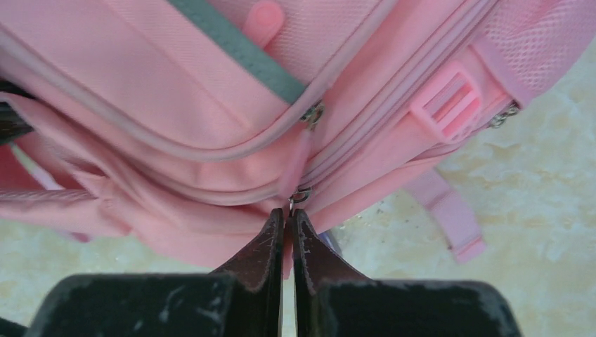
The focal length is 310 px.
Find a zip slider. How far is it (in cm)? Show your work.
Pixel: (292, 173)
Edges: (283, 197), (317, 103)
Span in the image = sqrt((317 - 283)^2 + (197 - 103)^2) = 100 px
Real span ≈ 4.5 cm
Distance from the camera = focal length * real span / span in the image = 310 * 4.5 / 100 = 13.9 cm
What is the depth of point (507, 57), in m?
0.13
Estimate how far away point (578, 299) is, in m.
0.26
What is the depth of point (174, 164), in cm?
14.0
